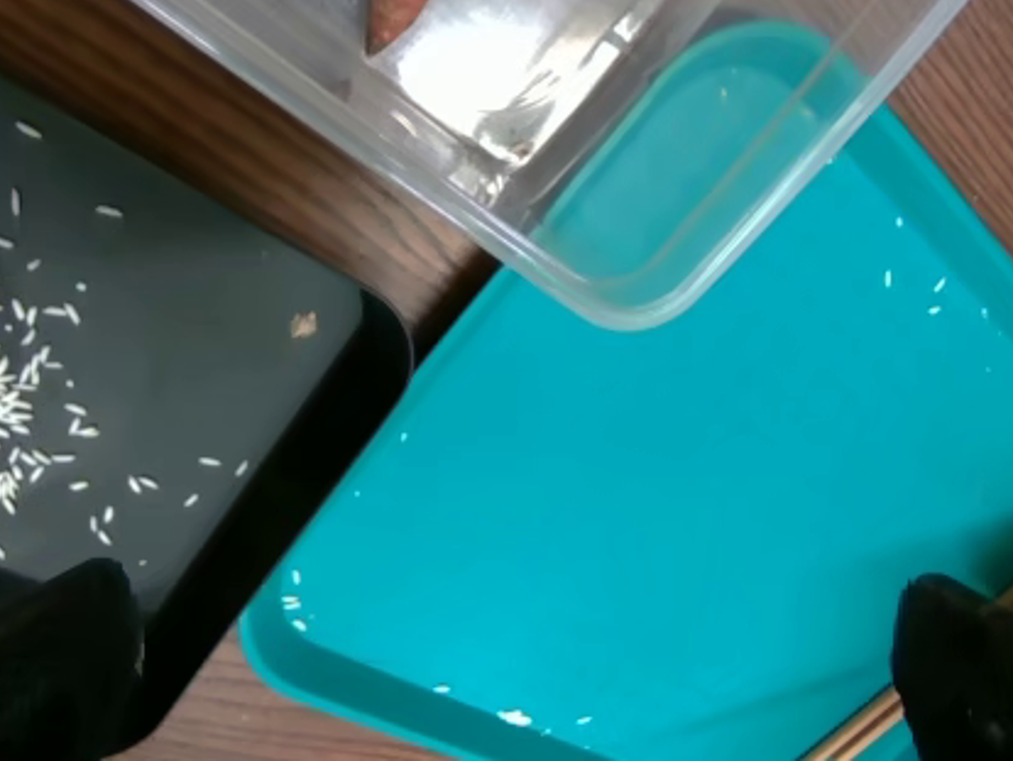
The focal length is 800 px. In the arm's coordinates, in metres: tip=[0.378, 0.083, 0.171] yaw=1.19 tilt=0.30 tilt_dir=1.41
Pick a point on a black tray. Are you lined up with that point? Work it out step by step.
Black tray: at (204, 382)
Spot straight below the gripper: (355, 223)
Offset right in the picture ≈ -0.052 m
Offset up in the picture ≈ -0.049 m
Picture right, in the arm's axes = (cos(yaw), sin(yaw)) = (cos(1.19), sin(1.19)) = (0.372, 0.928)
Picture up, in the arm's axes = (-sin(yaw), cos(yaw)) = (-0.928, 0.372)
Move = offset right × picture right + offset up × picture up = -0.052 × (0.372, 0.928) + (-0.049) × (-0.928, 0.372) = (0.026, -0.066) m
Goal = tip + move = (0.378, 0.083) + (0.026, -0.066) = (0.404, 0.017) m
Distance to move = √(0.026² + (-0.066)²) = 0.071 m
Lined up (within 0.02 m)? 0.071 ≥ 0.02, so no
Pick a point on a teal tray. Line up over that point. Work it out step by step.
Teal tray: at (632, 519)
Spot straight below the gripper: (355, 223)
Offset right in the picture ≈ 0.104 m
Offset up in the picture ≈ -0.134 m
Picture right, in the arm's axes = (cos(yaw), sin(yaw)) = (cos(1.19), sin(1.19)) = (0.372, 0.928)
Picture up, in the arm's axes = (-sin(yaw), cos(yaw)) = (-0.928, 0.372)
Move = offset right × picture right + offset up × picture up = 0.104 × (0.372, 0.928) + (-0.134) × (-0.928, 0.372) = (0.163, 0.047) m
Goal = tip + move = (0.378, 0.083) + (0.163, 0.047) = (0.541, 0.130) m
Distance to move = √(0.163² + 0.047²) = 0.170 m
Lined up to begin with (within 0.02 m)? 0.170 ≥ 0.02, so no
